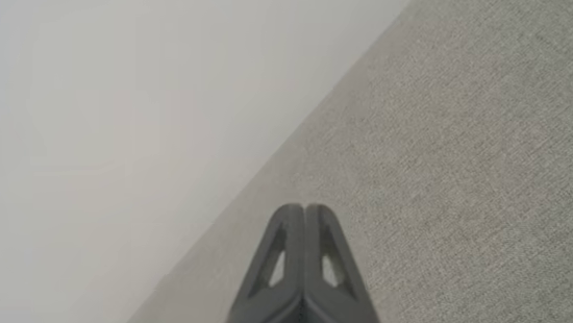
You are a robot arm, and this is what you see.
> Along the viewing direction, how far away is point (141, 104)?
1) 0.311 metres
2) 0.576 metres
2) 0.576 metres
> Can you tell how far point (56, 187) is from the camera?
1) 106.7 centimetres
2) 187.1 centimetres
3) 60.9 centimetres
3) 60.9 centimetres
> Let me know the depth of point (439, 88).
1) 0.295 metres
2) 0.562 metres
1) 0.295 metres
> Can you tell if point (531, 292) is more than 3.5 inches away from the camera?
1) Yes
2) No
1) Yes
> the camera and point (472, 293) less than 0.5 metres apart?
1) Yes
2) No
1) Yes
